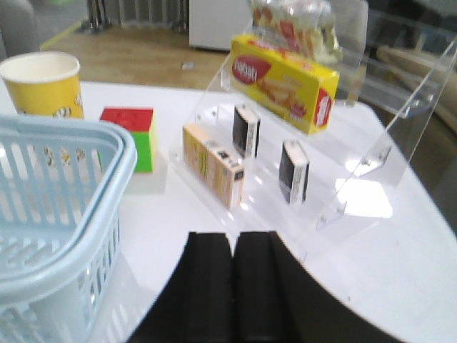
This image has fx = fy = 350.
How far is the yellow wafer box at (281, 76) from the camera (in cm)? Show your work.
Physical span ≈ 8.7 cm
Endpoints: (268, 108), (293, 52)
Apparent span = √((293 - 268)² + (108 - 52)²) = 61 px
Depth = focal length · physical span / apparent span = 350 · 8.7 / 61 = 49.9 cm
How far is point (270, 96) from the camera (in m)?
0.528
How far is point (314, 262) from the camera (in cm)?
50.1
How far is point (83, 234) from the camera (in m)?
0.278
